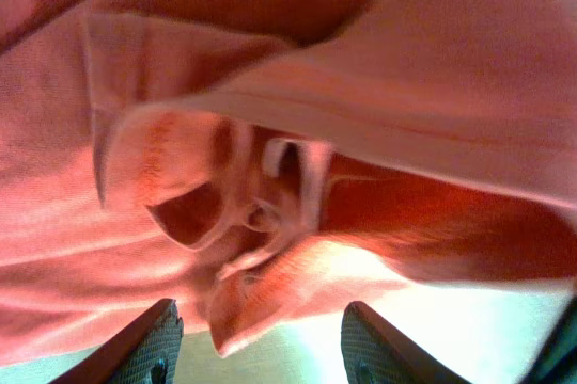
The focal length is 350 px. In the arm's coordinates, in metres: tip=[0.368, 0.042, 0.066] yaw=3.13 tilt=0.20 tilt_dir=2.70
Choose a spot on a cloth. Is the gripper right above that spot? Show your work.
Cloth: at (24, 291)
Going straight down, the gripper lands at: (233, 201)
Gap right in the image ≈ -0.101 m
Gap up in the image ≈ -0.043 m
Image right, in the arm's axes = (cos(yaw), sin(yaw)) = (cos(3.13), sin(3.13)) = (-1.000, 0.012)
Image up, in the arm's axes = (-sin(yaw), cos(yaw)) = (-0.012, -1.000)
Move = gap right × image right + gap up × image up = -0.101 × (-1.000, 0.012) + (-0.043) × (-0.012, -1.000) = (0.102, 0.042) m
Target = tip + move = (0.368, 0.042) + (0.102, 0.042) = (0.470, 0.084) m
Length of the move = √(0.102² + 0.042²) = 0.110 m
Lined up (within 0.02 m)? 0.110 ≥ 0.02, so no
